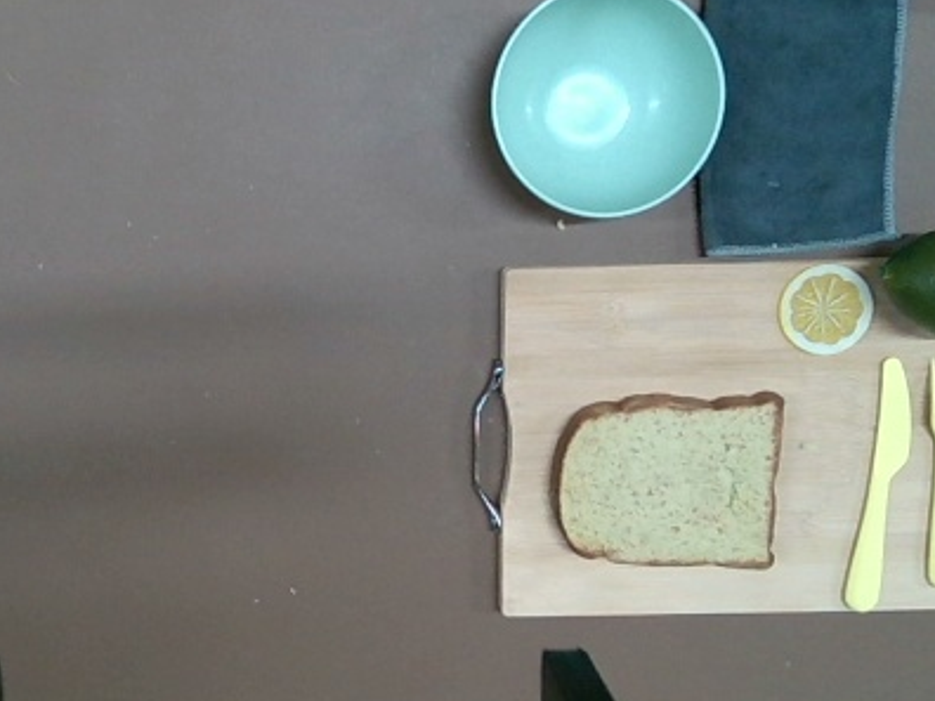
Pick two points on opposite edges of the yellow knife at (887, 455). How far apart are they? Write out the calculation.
Actual size ≈ 16.7 cm
Edge pixels: (861, 611), (903, 366)
Size in pixels = √((903 − 861)² + (611 − 366)²) = 249 px
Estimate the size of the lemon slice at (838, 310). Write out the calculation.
Actual size ≈ 5.9 cm
Edge pixels: (780, 310), (872, 310)
Size in pixels = 872 − 780 = 92 px
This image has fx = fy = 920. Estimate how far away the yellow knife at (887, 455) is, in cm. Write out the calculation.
Distance = focal length × actual size / size in pixels = 920 × 16.7 / 249 = 61.7 cm
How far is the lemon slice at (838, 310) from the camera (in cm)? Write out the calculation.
Distance = focal length × actual size / size in pixels = 920 × 5.9 / 92 = 59.0 cm
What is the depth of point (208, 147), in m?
0.58
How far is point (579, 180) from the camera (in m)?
0.55
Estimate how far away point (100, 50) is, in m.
0.57
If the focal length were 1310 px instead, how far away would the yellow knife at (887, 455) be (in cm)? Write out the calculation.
Distance = focal length × actual size / size in pixels = 1310 × 16.7 / 249 = 87.9 cm
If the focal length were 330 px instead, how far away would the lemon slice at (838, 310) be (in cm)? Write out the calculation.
Distance = focal length × actual size / size in pixels = 330 × 5.9 / 92 = 21.2 cm
